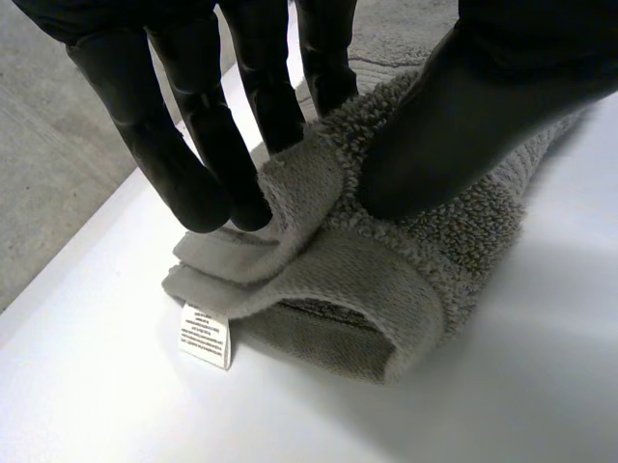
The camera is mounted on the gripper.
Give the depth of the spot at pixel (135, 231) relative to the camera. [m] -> ~0.401 m
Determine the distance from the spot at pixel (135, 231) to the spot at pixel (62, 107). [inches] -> ~11.6 in
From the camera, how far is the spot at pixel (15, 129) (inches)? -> ~20.4 in
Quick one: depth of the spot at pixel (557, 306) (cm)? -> ~17.9 cm
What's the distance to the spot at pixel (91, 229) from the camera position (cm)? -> ~53.0 cm
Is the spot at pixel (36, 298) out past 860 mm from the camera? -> No
